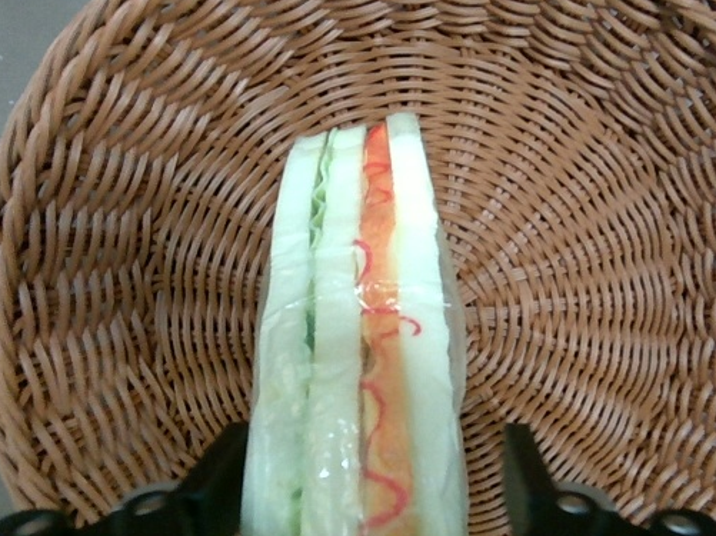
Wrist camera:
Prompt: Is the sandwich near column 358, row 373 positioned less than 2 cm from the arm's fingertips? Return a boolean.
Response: false

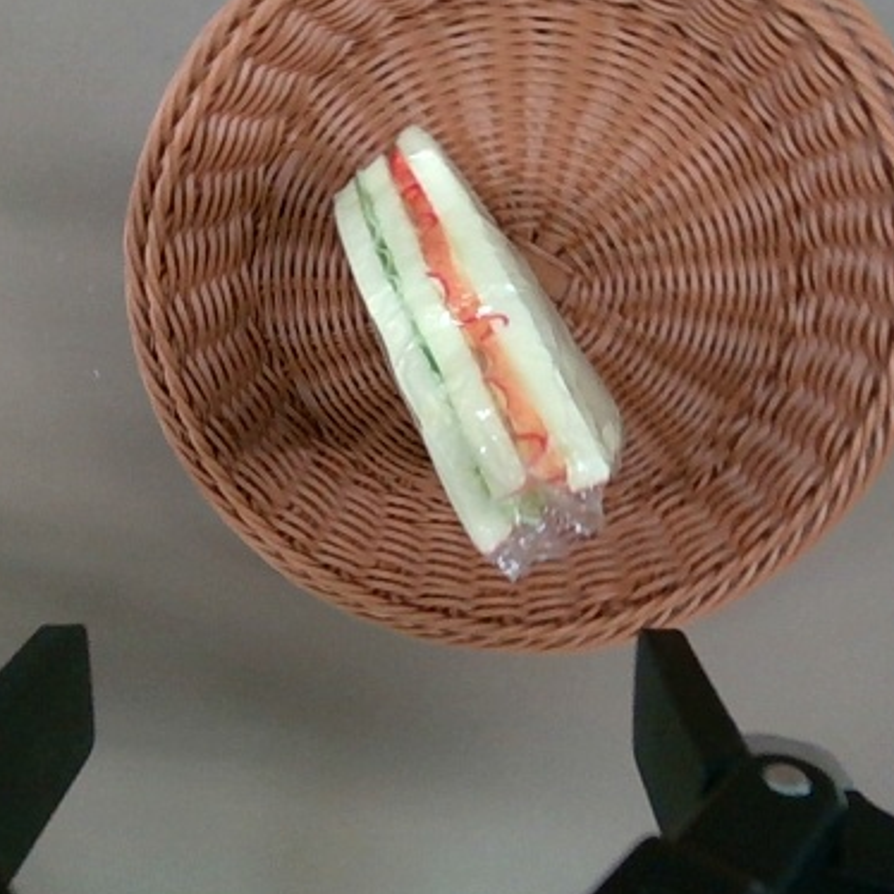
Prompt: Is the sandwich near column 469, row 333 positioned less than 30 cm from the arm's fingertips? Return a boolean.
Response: true

